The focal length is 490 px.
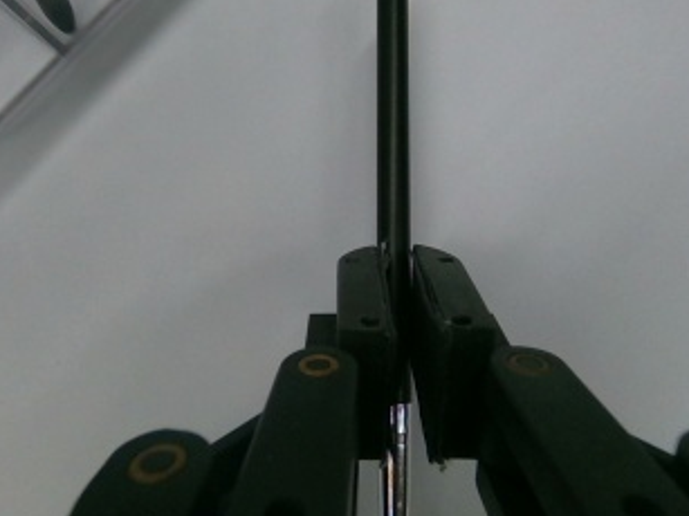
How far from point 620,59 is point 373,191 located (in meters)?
0.076

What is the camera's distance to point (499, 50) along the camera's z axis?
0.434ft

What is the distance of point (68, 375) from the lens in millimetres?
125

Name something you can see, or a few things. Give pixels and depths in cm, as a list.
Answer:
- thin black brush (391, 115): 9.8 cm

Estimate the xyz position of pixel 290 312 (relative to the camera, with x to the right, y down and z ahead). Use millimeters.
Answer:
(-14, 14, 125)

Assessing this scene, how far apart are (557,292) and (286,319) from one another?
0.069 m

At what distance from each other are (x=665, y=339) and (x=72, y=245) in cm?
15.4

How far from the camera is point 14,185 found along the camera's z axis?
0.436 feet

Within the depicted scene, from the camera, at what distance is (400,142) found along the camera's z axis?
3.84 inches

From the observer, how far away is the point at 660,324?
0.120m

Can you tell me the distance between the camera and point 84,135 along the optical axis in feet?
0.440

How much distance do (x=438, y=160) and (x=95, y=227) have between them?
0.306 feet

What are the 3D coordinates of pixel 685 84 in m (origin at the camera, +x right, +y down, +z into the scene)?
(0.091, -0.046, 0.129)

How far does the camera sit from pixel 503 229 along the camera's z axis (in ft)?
0.411

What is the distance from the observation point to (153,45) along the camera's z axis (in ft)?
0.449
